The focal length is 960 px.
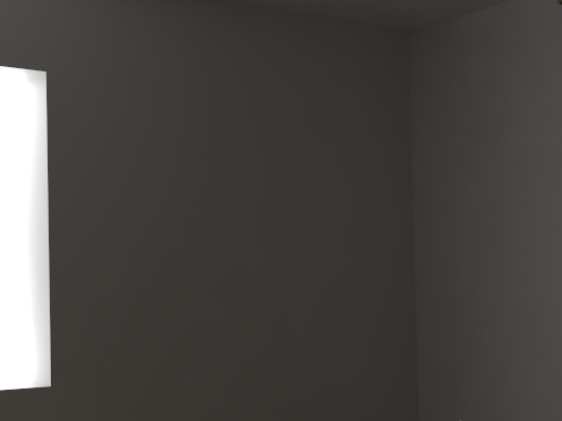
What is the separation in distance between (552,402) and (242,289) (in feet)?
4.80

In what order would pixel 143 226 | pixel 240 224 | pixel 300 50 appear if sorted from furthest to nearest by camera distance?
1. pixel 300 50
2. pixel 240 224
3. pixel 143 226

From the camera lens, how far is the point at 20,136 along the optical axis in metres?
4.19

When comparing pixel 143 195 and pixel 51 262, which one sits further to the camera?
pixel 143 195

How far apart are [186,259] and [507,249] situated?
1.50 m

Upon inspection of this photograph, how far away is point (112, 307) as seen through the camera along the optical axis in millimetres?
3926

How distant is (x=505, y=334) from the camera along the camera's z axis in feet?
14.7

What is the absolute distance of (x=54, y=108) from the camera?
3.86 metres

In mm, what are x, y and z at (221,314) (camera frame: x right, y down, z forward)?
(-265, 462, 4244)

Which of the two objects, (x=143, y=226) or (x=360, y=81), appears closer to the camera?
(x=143, y=226)

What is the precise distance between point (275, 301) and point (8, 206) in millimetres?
1275

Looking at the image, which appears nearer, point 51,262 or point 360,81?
point 51,262

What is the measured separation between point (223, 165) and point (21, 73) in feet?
3.21

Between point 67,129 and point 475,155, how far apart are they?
6.46 ft

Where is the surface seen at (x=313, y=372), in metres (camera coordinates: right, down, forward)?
(0.15, 0.77, 4.53)

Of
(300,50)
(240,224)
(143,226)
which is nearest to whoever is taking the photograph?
(143,226)

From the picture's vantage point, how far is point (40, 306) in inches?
151

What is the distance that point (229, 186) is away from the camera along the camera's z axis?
433 centimetres

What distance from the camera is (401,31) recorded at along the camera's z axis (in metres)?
5.03

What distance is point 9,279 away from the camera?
4.09 metres

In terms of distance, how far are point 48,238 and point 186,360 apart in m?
0.82

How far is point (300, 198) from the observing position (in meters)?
4.57

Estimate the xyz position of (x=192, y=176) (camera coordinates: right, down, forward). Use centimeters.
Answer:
(-39, -15, 422)
